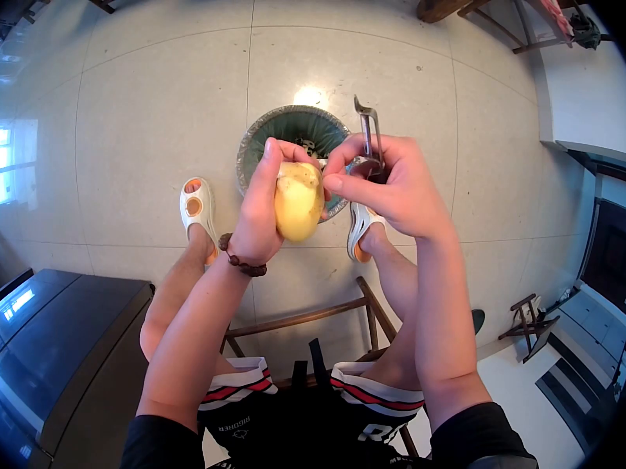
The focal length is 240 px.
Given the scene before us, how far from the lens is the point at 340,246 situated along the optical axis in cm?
85.1

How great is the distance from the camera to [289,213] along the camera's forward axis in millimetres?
227

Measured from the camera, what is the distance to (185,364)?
22.2 centimetres

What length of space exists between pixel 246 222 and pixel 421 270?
0.194 metres

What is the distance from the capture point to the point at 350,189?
0.650ft

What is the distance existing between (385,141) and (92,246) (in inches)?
46.28

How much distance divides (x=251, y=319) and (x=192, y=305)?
2.423ft

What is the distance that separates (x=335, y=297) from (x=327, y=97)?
72.4 centimetres

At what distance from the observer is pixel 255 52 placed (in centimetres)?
60.4

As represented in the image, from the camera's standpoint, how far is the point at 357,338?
3.378ft

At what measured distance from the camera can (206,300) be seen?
229 millimetres

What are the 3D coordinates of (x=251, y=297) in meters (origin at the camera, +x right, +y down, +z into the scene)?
(-0.231, 0.239, 0.869)

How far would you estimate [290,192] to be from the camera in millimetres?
223

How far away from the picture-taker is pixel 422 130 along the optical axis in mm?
749

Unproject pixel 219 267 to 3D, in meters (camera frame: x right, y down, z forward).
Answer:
(-0.093, 0.033, 0.226)

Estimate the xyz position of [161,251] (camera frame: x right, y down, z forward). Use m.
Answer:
(-0.570, 0.066, 0.778)

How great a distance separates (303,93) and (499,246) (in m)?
1.147

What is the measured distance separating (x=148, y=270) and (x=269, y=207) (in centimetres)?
86.8
